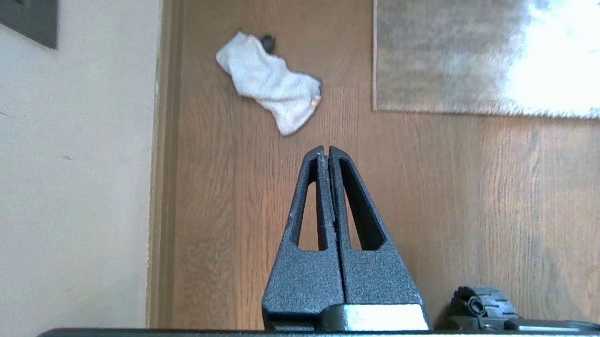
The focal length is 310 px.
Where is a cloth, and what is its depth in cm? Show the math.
Location: (284, 90)
Endpoints: (230, 41), (310, 116)
Size in the image = √((310 − 230)² + (116 − 41)²) = 110 px
Physical size ≈ 22.2 cm
Depth = focal length × physical size / size in the image = 310 × 22.2 / 110 = 62.6 cm
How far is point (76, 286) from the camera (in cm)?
37.8
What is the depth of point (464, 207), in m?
0.632
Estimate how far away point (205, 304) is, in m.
0.624
